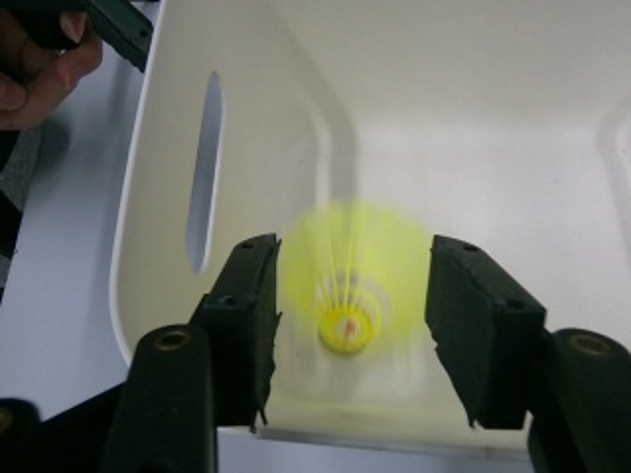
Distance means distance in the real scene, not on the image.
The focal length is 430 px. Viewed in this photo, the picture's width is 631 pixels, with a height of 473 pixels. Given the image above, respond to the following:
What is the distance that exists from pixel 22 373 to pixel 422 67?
11.32 inches

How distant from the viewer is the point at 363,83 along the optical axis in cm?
24.9

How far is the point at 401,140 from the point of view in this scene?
0.898ft

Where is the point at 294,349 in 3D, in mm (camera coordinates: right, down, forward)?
(-11, 62, 234)

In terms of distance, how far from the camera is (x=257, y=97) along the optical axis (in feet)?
0.685

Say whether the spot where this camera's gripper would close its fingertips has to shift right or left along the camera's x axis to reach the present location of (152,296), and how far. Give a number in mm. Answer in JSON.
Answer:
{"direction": "left", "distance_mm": 52}

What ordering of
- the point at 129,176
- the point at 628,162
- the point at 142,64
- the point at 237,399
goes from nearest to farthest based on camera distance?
the point at 237,399, the point at 129,176, the point at 142,64, the point at 628,162

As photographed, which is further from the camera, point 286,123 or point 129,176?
point 286,123

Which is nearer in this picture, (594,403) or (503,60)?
(594,403)

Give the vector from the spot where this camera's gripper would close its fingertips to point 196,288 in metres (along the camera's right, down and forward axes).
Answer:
(-0.047, 0.011, 0.027)

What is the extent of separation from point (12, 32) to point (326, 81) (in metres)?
0.158

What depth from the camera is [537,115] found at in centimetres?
26.4

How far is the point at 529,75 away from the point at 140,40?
205 millimetres

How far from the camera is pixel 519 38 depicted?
8.73 inches

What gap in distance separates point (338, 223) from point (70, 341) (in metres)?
0.173

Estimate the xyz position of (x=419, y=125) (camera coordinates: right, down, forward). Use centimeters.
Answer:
(6.5, -7.0, 27.1)

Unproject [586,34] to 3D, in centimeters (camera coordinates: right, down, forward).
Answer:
(13.9, -10.3, 21.9)

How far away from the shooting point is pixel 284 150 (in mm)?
244

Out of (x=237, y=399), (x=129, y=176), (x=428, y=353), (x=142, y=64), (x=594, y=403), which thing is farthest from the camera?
(x=428, y=353)

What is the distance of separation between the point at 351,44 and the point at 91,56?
12.9cm

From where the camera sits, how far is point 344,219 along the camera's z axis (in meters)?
0.259

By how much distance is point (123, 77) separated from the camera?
0.309 meters

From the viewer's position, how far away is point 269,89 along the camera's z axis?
21.9cm

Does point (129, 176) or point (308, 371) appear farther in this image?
point (308, 371)

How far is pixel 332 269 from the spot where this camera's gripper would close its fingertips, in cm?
13.7

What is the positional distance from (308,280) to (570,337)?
0.182 metres

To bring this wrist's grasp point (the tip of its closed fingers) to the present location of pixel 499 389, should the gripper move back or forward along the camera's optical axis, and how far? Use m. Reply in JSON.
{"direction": "back", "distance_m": 0.039}
